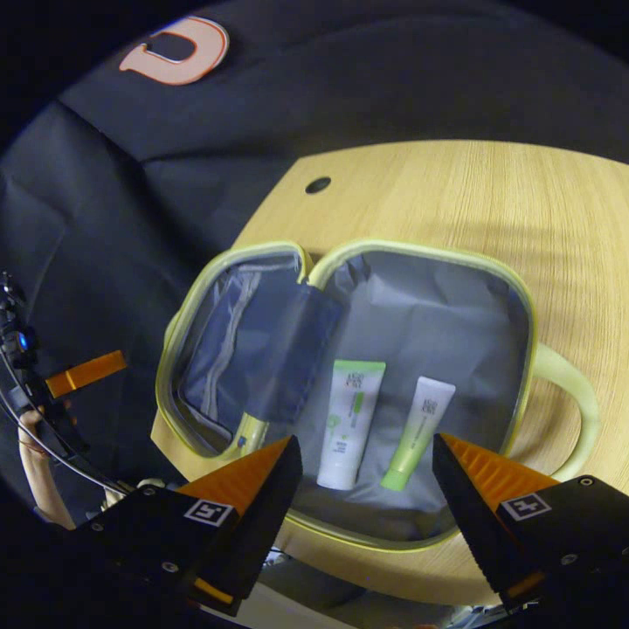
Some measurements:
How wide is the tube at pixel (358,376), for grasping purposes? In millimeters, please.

41 mm

